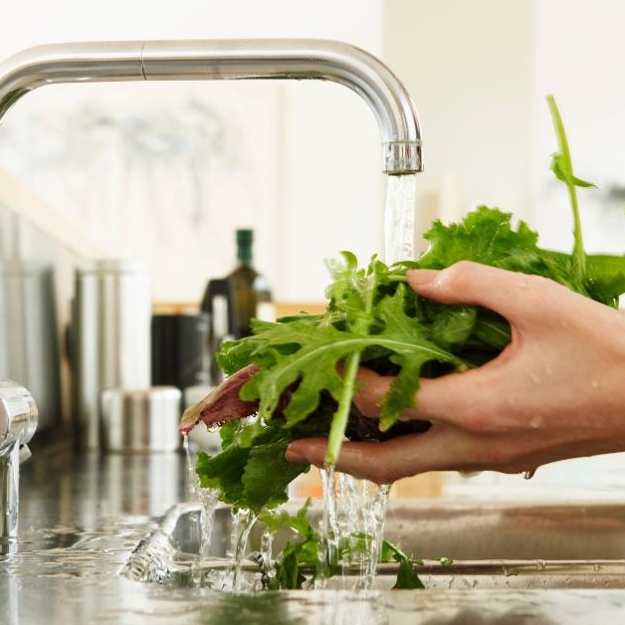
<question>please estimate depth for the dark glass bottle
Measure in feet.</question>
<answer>Approximately 6.8 ft.</answer>
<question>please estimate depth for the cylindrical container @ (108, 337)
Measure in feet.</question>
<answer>Approximately 5.8 ft.</answer>
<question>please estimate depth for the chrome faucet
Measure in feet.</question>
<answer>Approximately 2.5 ft.</answer>
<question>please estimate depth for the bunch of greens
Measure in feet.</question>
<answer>Approximately 2.2 ft.</answer>
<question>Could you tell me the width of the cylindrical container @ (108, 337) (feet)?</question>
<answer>Something like 0.3 ft.</answer>
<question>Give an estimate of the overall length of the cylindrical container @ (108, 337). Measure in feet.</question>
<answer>Around 0.7 ft, longest side.</answer>
